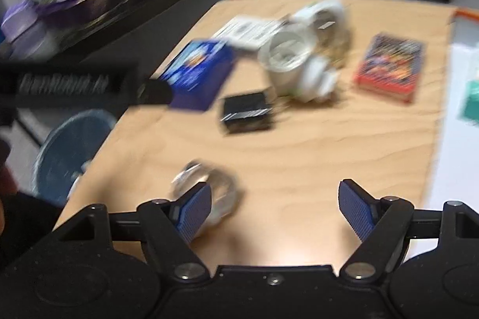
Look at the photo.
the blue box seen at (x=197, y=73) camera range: 28.3cm
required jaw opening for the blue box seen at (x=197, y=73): 9.2cm
